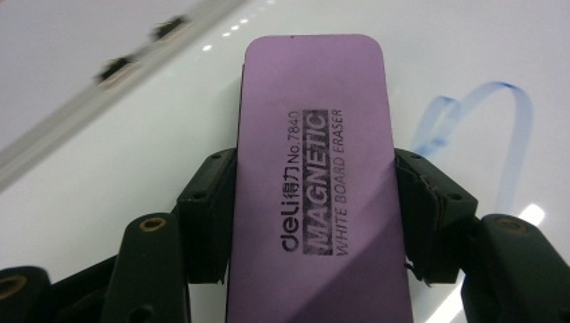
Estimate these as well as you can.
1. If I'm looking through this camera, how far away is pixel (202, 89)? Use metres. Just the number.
0.139
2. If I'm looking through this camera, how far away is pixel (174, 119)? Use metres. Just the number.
0.135
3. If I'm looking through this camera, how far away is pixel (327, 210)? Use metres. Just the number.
0.081
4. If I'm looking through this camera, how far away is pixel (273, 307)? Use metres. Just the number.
0.074
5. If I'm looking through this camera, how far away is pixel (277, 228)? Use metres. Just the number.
0.080
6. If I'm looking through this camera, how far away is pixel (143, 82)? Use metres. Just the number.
0.142
